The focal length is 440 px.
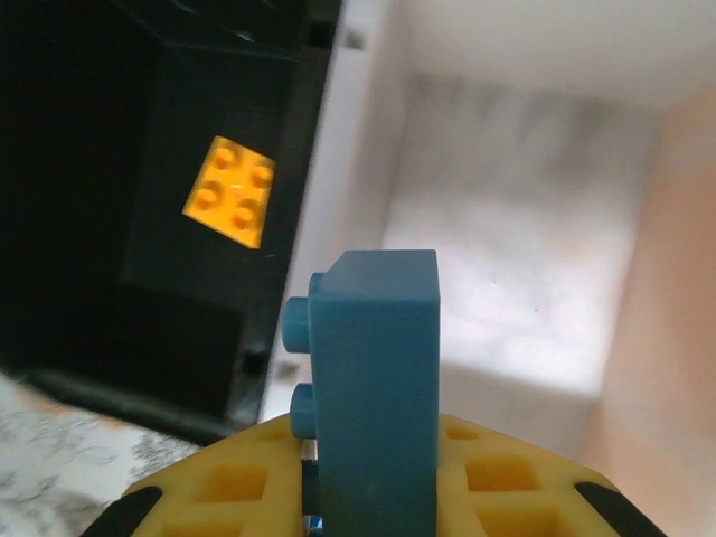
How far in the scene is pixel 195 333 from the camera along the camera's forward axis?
0.204 meters

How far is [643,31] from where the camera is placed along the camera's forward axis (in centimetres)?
14.0

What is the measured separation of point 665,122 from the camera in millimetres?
164

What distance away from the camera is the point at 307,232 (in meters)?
0.114

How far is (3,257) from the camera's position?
0.151 meters

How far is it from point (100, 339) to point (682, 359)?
0.230m

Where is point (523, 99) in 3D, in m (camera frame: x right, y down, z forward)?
(0.065, -0.068, 0.175)

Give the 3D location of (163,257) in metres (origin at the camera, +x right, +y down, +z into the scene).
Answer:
(-0.093, -0.005, 0.206)

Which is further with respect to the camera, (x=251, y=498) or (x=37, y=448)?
(x=37, y=448)

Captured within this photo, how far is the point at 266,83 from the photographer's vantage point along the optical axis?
0.196 meters

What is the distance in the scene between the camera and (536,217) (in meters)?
0.175

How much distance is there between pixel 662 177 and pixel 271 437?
0.164m

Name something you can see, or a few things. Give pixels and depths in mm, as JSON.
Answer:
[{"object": "orange-yellow bin", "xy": [670, 291], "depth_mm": 142}, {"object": "blue brick", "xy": [375, 369], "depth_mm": 57}, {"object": "white bin", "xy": [503, 280], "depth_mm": 178}, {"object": "black bin", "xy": [112, 291], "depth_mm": 205}]

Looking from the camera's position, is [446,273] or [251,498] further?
[446,273]

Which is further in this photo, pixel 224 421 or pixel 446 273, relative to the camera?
pixel 446 273

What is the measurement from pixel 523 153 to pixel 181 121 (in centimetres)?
15.4

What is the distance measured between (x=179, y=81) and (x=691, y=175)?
213mm

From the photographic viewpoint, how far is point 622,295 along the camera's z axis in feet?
0.555
